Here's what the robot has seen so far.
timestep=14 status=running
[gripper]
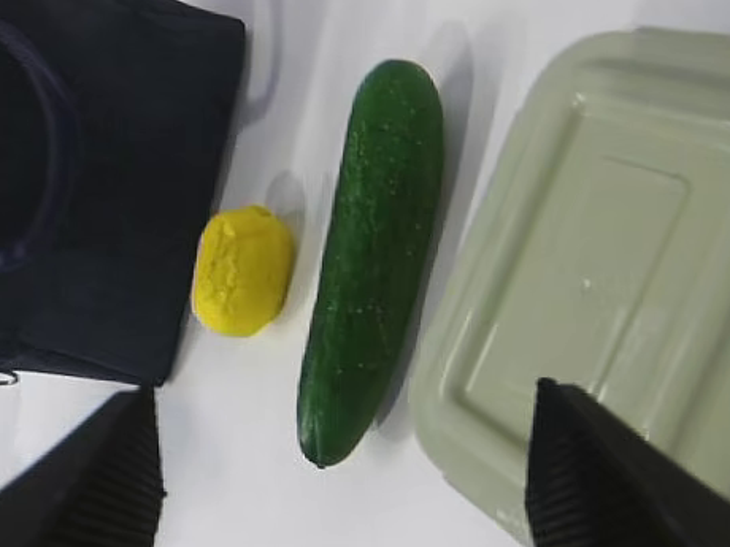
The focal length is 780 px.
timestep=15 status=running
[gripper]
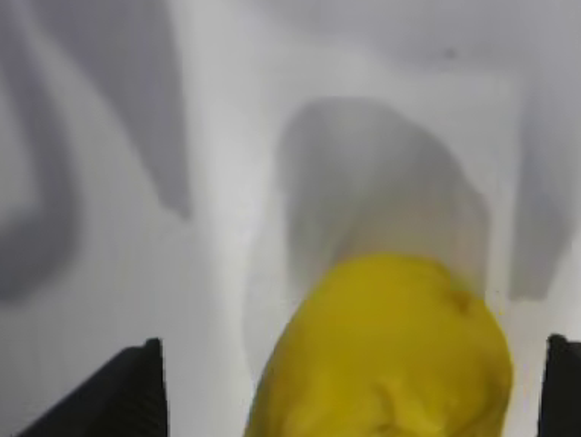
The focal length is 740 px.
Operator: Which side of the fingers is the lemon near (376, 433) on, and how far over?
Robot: Right: 0.4 centimetres
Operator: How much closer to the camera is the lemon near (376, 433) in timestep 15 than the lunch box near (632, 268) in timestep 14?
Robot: 8.7 centimetres
